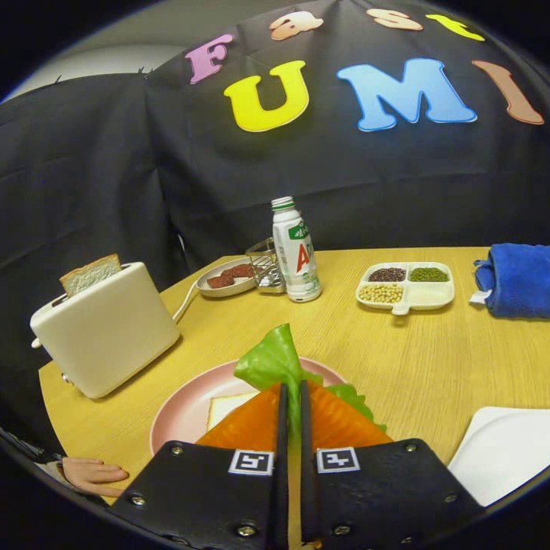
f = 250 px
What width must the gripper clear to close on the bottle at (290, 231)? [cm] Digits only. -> 6.1
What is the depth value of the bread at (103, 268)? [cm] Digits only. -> 29.4
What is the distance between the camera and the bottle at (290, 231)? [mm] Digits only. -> 391
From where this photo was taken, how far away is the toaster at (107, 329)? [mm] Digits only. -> 272
